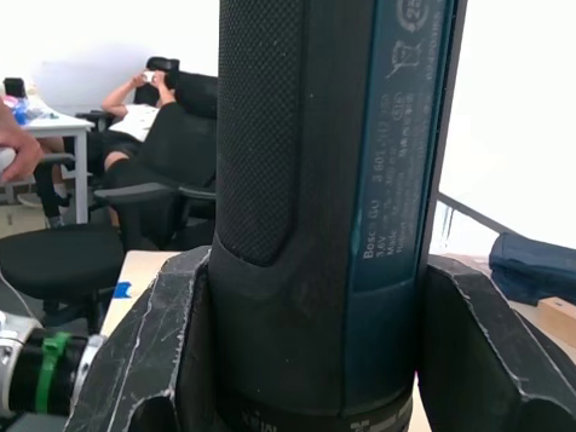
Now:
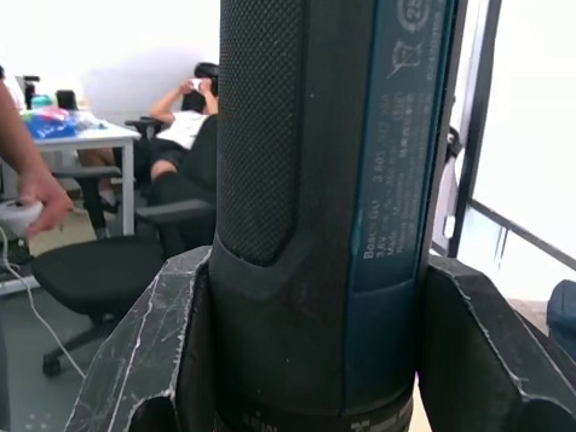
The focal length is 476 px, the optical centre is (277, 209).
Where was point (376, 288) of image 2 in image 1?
on the gripper
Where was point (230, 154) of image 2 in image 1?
on the gripper
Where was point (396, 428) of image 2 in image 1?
on the gripper
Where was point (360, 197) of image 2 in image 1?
on the gripper
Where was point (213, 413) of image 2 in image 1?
on the gripper
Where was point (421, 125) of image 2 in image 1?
on the gripper
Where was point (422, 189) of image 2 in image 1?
on the gripper
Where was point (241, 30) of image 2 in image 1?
on the gripper
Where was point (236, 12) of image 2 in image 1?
on the gripper
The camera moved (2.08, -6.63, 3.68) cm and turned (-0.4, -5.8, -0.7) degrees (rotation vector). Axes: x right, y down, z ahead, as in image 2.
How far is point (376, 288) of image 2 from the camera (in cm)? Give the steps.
In image 1: it moves with the camera, so can't triangulate
Depth ≈ 7.0 cm
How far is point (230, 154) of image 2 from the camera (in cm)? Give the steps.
In image 1: it moves with the camera, so can't triangulate
Depth ≈ 7.0 cm
